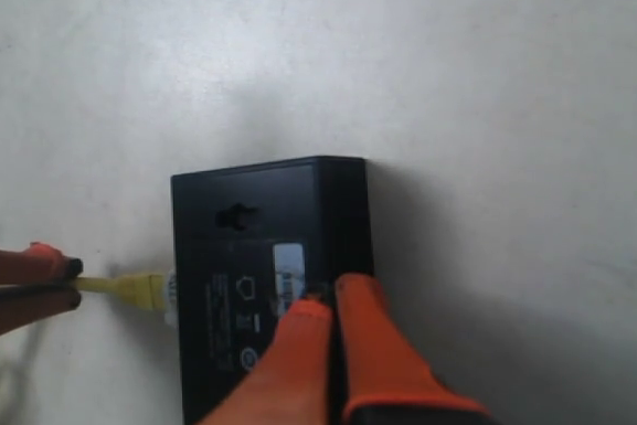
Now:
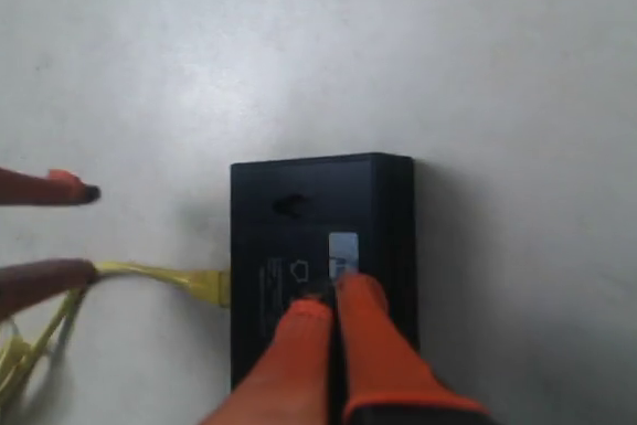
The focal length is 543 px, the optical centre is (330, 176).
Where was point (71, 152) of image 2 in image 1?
[32, 137]
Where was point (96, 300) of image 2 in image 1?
hidden
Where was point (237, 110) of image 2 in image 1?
[200, 89]
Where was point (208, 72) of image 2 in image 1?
[169, 47]
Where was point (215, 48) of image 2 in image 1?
[177, 20]
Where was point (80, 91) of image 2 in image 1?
[40, 70]
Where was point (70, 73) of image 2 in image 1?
[30, 52]
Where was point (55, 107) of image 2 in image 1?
[16, 89]
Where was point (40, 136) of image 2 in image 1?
[2, 120]
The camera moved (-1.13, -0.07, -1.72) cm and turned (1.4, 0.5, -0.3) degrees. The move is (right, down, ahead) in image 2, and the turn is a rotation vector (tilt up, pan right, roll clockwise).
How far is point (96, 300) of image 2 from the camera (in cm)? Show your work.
Same point in image 1: hidden, so can't triangulate
Depth by eye ≈ 24.5 cm
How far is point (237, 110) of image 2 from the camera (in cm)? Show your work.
Same point in image 1: (200, 89)
Lens distortion: small
Without the rotation = (200, 89) rotated by (-1.4, -0.5, 0.3) degrees = (196, 102)
Parallax in x = 196 - 237 = -41 px
Pixels from centre = 196 - 330 = -134 px
Depth = (focal length * move right - pixels from centre * move ahead) / parallax = (543 * (-1.13) - (-134) * (-1.72)) / (-41) = (-613.59 - 230.48) / (-41) = -844.07 / (-41) = 20.6 cm
